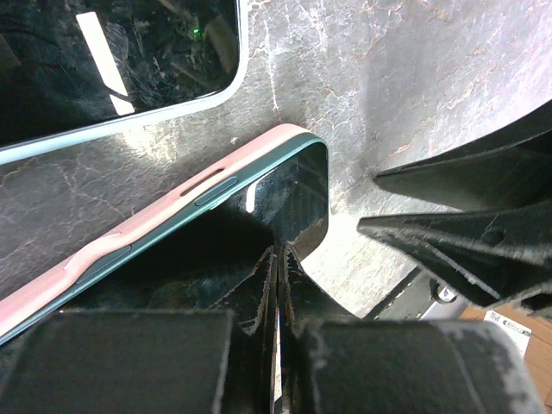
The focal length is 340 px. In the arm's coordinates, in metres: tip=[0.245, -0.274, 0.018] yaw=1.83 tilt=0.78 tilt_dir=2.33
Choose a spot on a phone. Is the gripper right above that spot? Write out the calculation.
Phone: pixel (297, 185)
Going straight down, the gripper lands at: (254, 235)
Gap right in the picture ≈ 0.012 m
Gap up in the picture ≈ 0.028 m
Picture right, in the arm's axes = (cos(yaw), sin(yaw)) = (cos(1.83), sin(1.83)) = (-0.256, 0.967)
Picture up, in the arm's axes = (-sin(yaw), cos(yaw)) = (-0.967, -0.256)
Move = gap right × picture right + gap up × picture up = 0.012 × (-0.256, 0.967) + 0.028 × (-0.967, -0.256) = (-0.030, 0.004) m
Target = tip + move = (0.245, -0.274) + (-0.030, 0.004) = (0.215, -0.270) m
Length of the move = √((-0.030)² + 0.004²) = 0.030 m
Lined up (within 0.02 m)? 0.030 ≥ 0.02, so no
